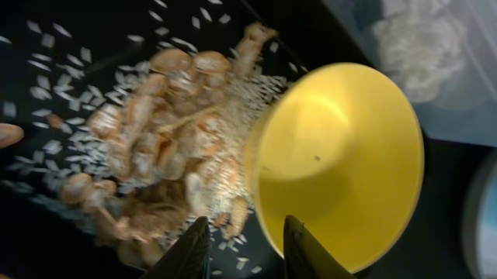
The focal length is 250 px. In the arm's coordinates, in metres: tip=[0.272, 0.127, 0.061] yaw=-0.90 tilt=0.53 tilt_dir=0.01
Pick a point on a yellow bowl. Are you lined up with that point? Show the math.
Yellow bowl: pixel (335, 160)
Where the gripper would land: (212, 189)
Error right in the picture ≈ 0.092 m
Error up in the picture ≈ 0.015 m
Picture right, in the arm's axes = (cos(yaw), sin(yaw)) = (cos(-0.90), sin(-0.90)) = (0.622, -0.783)
Picture up, in the arm's axes = (-sin(yaw), cos(yaw)) = (0.783, 0.622)
Move = error right × picture right + error up × picture up = 0.092 × (0.622, -0.783) + 0.015 × (0.783, 0.622) = (0.069, -0.063) m
Goal = tip + move = (0.272, 0.127) + (0.069, -0.063) = (0.341, 0.064) m
Distance to move = √(0.069² + (-0.063)²) = 0.093 m
Lined up (within 0.02 m)? 0.093 ≥ 0.02, so no
